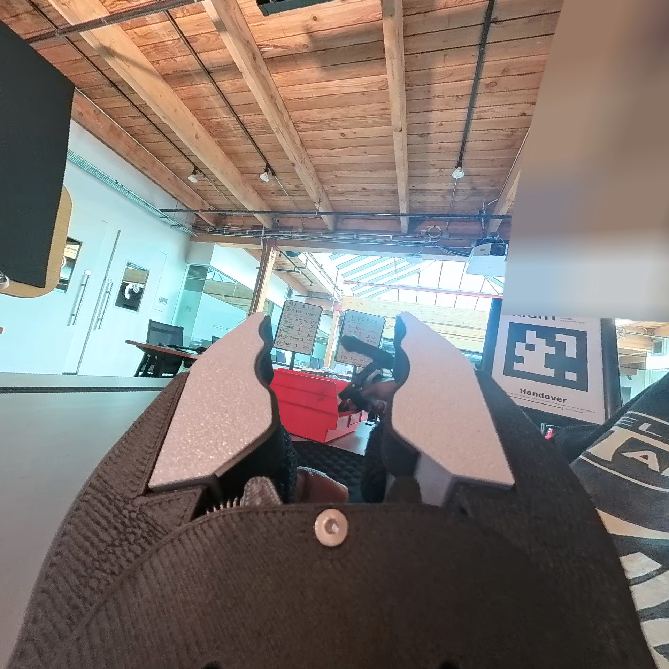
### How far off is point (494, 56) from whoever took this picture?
about 218.7 centimetres

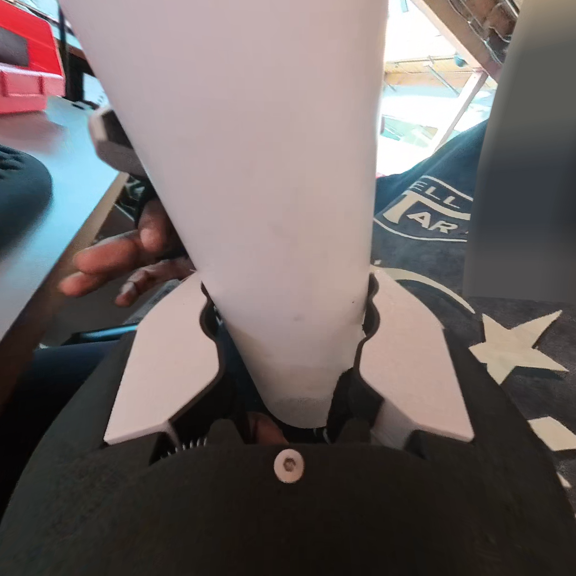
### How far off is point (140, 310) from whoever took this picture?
about 69.3 centimetres

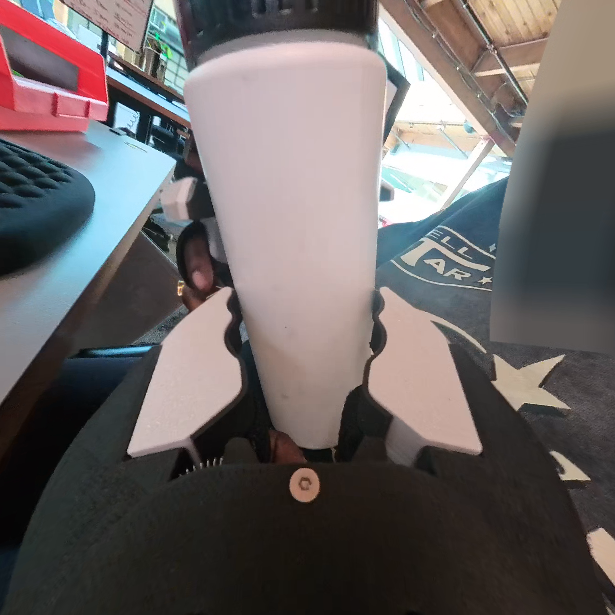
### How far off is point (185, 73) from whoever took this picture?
about 434.4 centimetres

